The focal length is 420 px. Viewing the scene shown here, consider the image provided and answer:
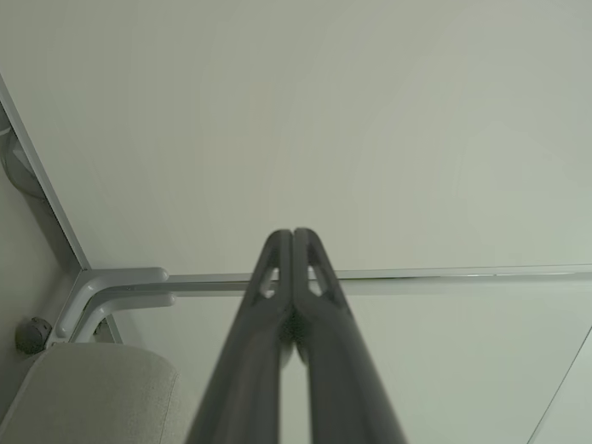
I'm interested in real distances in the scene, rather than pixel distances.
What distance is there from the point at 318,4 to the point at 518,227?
55.0 cm

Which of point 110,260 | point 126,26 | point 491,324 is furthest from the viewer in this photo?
point 491,324

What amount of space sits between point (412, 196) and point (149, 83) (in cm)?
47.7

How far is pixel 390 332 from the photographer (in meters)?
0.959

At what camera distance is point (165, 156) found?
2.292ft

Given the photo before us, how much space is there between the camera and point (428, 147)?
68.4cm

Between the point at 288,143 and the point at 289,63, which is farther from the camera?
the point at 288,143

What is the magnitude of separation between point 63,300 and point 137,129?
45.1cm

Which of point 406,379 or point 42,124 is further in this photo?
point 406,379

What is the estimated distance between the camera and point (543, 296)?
88.0cm

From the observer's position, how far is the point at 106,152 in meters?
0.694

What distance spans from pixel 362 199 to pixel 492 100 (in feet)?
0.869

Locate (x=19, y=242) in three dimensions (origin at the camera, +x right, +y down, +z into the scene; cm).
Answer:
(-50.6, 3.7, 76.2)

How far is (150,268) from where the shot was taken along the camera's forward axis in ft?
2.817

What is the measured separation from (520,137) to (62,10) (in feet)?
2.360

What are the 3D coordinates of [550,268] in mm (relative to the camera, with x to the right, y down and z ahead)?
(528, 95, 841)

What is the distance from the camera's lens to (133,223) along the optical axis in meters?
0.786

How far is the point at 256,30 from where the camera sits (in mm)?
576

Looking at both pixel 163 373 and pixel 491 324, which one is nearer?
pixel 163 373

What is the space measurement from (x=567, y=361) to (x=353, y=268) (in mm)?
630

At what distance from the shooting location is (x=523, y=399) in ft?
3.627

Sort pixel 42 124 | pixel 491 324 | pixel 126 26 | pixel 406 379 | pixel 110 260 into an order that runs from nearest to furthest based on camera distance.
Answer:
pixel 126 26 < pixel 42 124 < pixel 110 260 < pixel 491 324 < pixel 406 379

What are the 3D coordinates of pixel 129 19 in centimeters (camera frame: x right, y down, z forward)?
(-23.1, -28.2, 56.9)
